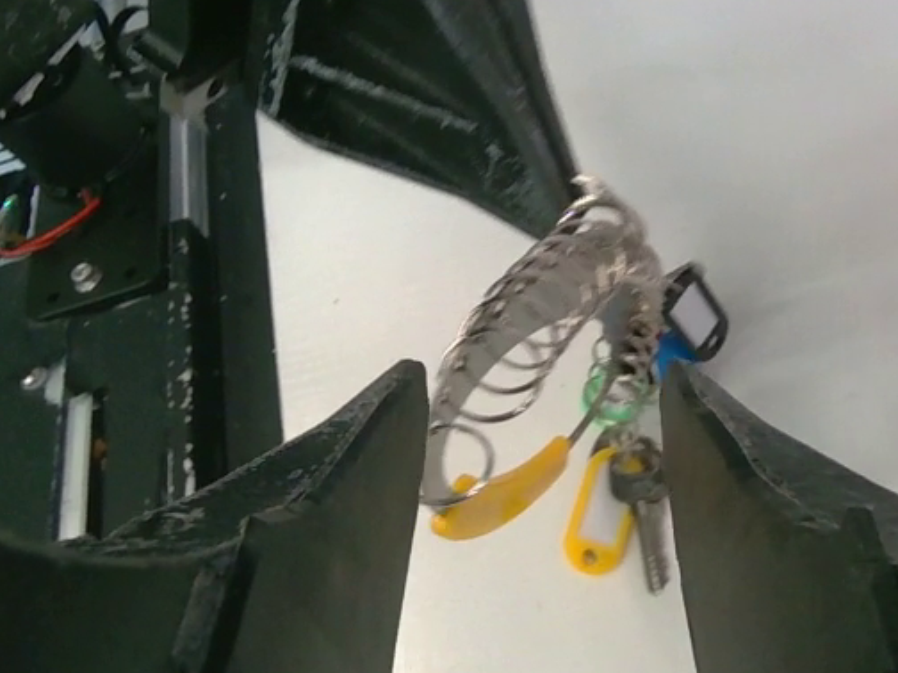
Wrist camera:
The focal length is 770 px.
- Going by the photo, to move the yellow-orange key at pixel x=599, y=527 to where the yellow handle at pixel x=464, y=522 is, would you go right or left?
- left
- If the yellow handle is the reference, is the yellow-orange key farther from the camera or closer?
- farther
